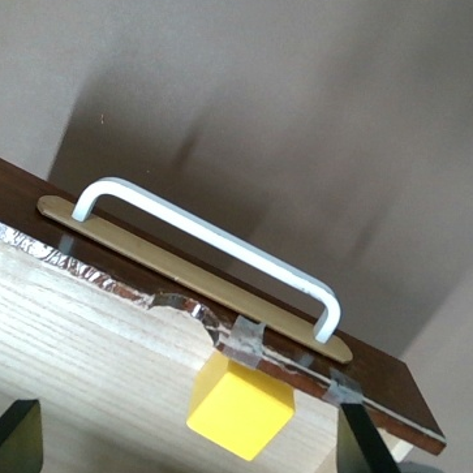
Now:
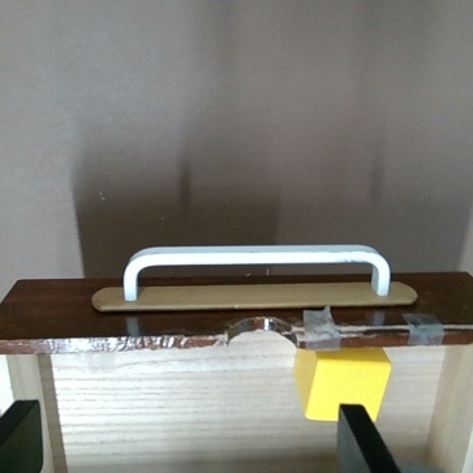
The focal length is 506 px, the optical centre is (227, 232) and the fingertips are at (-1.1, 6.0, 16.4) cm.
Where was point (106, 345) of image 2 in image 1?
[28, 246]
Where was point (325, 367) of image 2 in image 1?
[230, 382]
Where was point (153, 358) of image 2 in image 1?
[67, 293]
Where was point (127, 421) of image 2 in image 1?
[9, 342]
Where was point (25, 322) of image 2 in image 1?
out of view
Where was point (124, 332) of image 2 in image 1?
[53, 244]
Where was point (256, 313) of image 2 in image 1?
[191, 294]
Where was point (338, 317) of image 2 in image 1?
[268, 339]
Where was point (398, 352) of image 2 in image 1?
[305, 405]
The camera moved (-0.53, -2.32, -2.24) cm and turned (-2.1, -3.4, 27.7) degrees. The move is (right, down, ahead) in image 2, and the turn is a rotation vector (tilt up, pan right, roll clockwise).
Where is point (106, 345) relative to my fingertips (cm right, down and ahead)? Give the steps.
Match in image 1: (28, 246)
Lens distortion: small
Without the rotation = (28, 246) rotated by (2.1, 3.4, -27.7) degrees = (86, 310)
Shift in y = 310 − 345 = -35 px
Pixels from centre = 310 − 232 = 78 px
Depth = (focal length × move down − pixels from centre × move ahead) / shift = (506 × (-2.32) − 78 × (-2.24)) / (-35) = (-1173.92 − (-174.72)) / (-35) = -999.2 / (-35) = 28.5 cm
Right of the camera = (x − centre x) × depth / focal length = (106 − 227) × 28.5 / 506 = -6.8 cm
Down from the camera = (y − centre y) × depth / focal length = (345 − 232) × 28.5 / 506 = 6.4 cm
Offset = (right, down, depth) − fingertips = (-6.8, 6.4, 28.5) − (-1.1, 6.0, 16.4) = (-5.7, 0.4, 12.1) cm
Between the fingers? no
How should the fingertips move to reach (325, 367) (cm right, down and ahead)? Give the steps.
Match in image 1: (230, 382)
Lens distortion: small
Without the rotation = (230, 382) rotated by (2.1, 3.4, -27.7) degrees = (324, 338)
Shift in y = 338 − 367 = -29 px
Pixels from centre = 338 − 232 = 106 px
Depth = (focal length × move down − pixels from centre × move ahead) / shift = (506 × (-2.32) − 106 × (-2.24)) / (-29) = (-1173.92 − (-237.44)) / (-29) = -936.48 / (-29) = 32.3 cm
Right of the camera = (x − centre x) × depth / focal length = (325 − 227) × 32.3 / 506 = 6.3 cm
Down from the camera = (y − centre y) × depth / focal length = (367 − 232) × 32.3 / 506 = 8.6 cm
Offset = (right, down, depth) − fingertips = (6.3, 8.6, 32.3) − (-1.1, 6.0, 16.4) = (7.4, 2.6, 15.9) cm
Between the fingers? no
